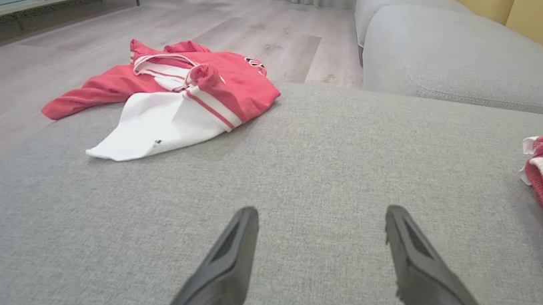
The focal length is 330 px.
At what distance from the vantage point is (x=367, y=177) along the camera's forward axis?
0.27 m

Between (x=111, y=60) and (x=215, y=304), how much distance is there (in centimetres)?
185.1

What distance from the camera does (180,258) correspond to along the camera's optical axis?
20.8 cm

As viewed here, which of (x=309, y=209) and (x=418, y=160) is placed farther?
(x=418, y=160)

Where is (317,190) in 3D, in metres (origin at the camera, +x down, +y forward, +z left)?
(0.030, 0.255, -0.036)

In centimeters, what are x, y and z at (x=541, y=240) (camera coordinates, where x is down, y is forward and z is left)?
(6.3, 20.3, -19.6)

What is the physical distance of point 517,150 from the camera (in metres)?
0.30

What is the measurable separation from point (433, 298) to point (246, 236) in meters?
0.05

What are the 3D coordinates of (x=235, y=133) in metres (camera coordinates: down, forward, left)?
(-0.018, 0.331, 0.033)

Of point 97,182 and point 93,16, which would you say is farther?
point 93,16

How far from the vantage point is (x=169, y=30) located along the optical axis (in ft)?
7.34

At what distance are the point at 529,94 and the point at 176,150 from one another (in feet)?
2.17

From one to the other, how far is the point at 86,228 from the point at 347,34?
2.54 m

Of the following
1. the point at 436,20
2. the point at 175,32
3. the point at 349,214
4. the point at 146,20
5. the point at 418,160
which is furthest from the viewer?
the point at 146,20

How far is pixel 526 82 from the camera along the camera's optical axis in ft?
2.00

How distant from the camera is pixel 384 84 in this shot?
807mm

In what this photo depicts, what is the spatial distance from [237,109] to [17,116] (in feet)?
3.92

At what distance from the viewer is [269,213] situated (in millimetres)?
236

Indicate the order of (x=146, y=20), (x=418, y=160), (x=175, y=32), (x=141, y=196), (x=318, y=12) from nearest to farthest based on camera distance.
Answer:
1. (x=141, y=196)
2. (x=418, y=160)
3. (x=175, y=32)
4. (x=146, y=20)
5. (x=318, y=12)

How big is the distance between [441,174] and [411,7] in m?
1.31

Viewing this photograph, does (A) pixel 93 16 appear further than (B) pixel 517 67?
Yes

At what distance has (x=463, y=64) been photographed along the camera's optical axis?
67.1cm

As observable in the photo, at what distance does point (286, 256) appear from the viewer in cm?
20.5
